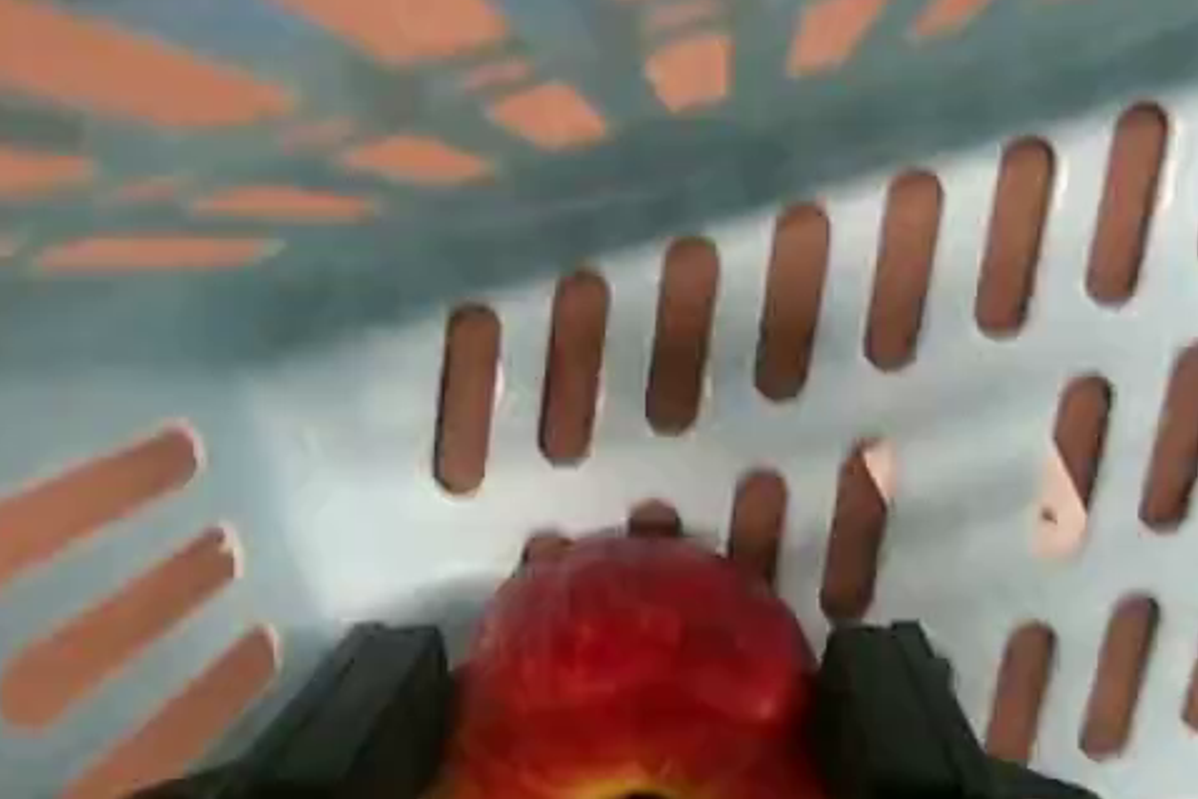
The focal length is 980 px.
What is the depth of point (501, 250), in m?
0.183
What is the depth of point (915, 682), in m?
0.121
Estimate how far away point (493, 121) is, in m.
0.180
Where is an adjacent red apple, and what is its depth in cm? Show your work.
Pixel: (626, 782)
Edges: (463, 688), (815, 782)
Span in the image = sqrt((815 - 463)^2 + (782 - 688)^2) = 364 px
Actual span ≈ 4.9 cm
Distance = focal length * actual span / span in the image = 980 * 4.9 / 364 = 13.2 cm
